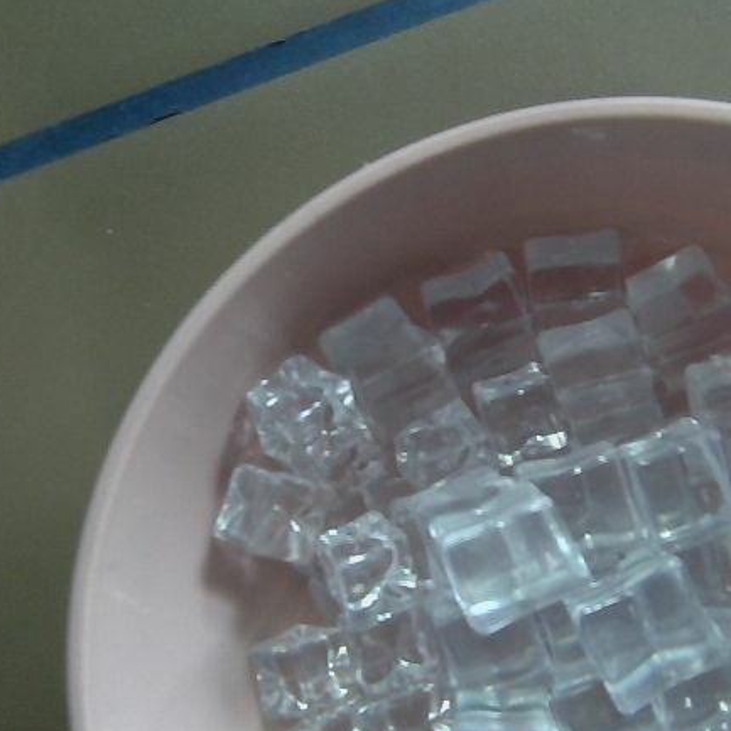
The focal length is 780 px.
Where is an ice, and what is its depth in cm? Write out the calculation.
Pixel: (274, 512)
Edges: (225, 498), (319, 531)
Apparent size = sqrt((319 - 225)^2 + (531 - 498)^2) = 100 px
Physical size ≈ 2.3 cm
Depth = focal length * physical size / apparent size = 780 * 2.3 / 100 = 17.9 cm
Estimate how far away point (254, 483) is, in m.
0.180
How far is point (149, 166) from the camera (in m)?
0.232
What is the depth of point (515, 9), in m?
0.229
